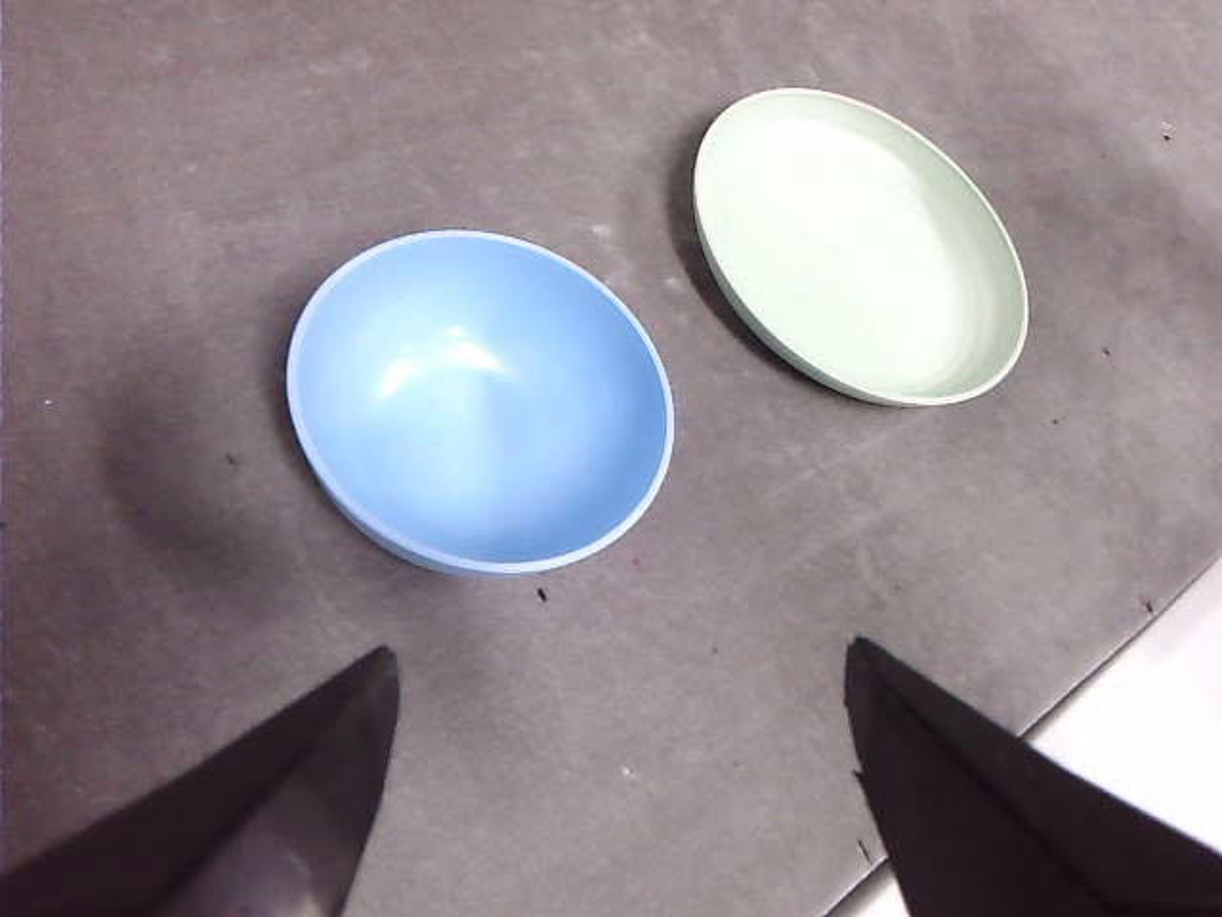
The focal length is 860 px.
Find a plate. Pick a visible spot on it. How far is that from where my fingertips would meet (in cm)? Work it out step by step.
Where the fingertips would meet: pixel (632, 668), depth ≈ 12.3 cm
Plate: pixel (856, 243), depth ≈ 48.5 cm
Forward = object depth - fingertip depth = 48.5 - 12.3 = 36.2 cm
Right of the fingertips ≈ 12.8 cm
Down from the fingertips ≈ -15.0 cm
Distance = √(forward² + right² + down²) = √(36.2² + 12.8² + (-15.0)²) = 41.2 cm
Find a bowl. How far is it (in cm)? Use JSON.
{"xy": [480, 398], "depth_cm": 35.5}
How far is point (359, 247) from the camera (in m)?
0.375
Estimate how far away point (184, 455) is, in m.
0.312
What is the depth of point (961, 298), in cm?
49.0
